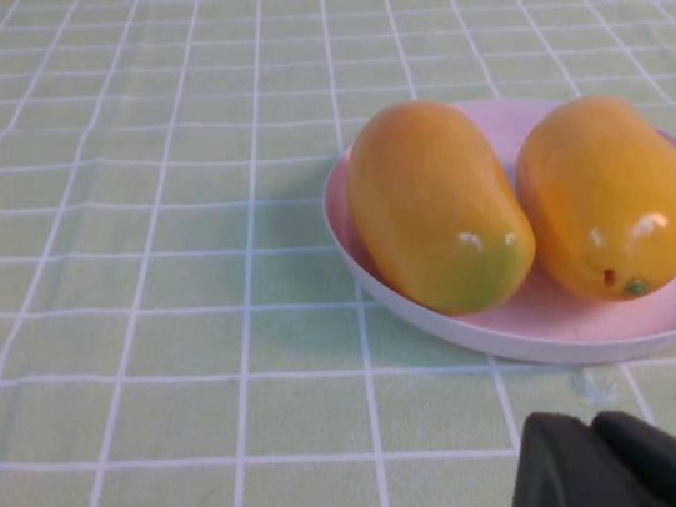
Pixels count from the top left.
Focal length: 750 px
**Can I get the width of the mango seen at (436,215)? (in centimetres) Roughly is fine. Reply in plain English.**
My estimate is 6 centimeters.

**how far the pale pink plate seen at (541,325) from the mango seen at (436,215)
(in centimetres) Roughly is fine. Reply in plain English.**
7 centimeters or so.

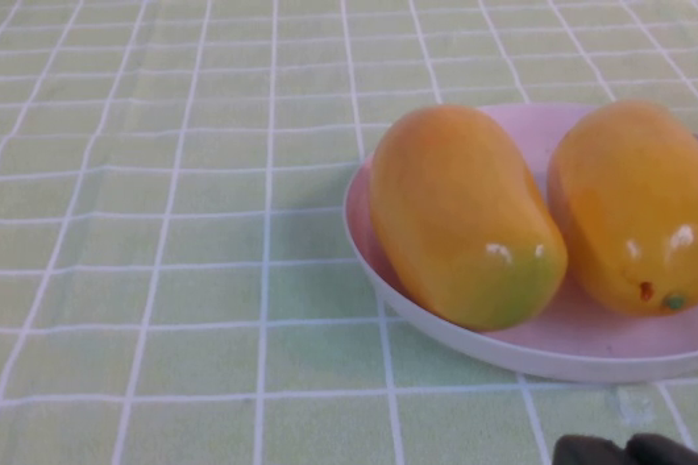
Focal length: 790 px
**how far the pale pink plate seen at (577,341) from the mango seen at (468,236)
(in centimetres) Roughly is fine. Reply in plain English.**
7 centimeters or so.

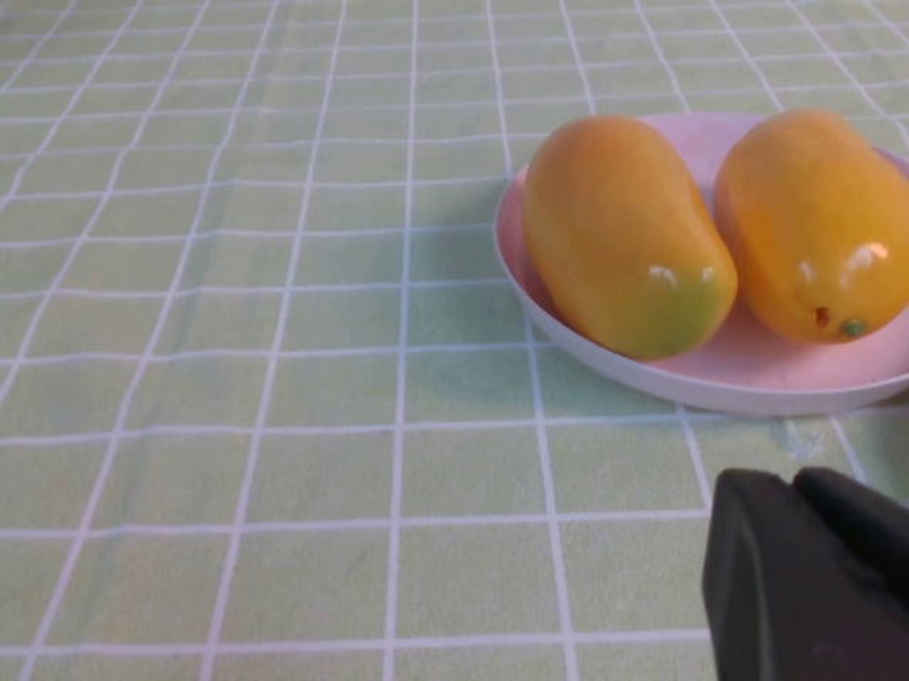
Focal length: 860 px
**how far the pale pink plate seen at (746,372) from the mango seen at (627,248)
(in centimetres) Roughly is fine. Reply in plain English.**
7 centimeters or so.

